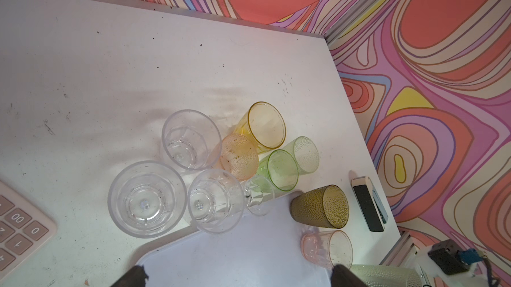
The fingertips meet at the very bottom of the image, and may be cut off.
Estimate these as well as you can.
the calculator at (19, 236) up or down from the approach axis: down
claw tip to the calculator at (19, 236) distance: 27.3 centimetres
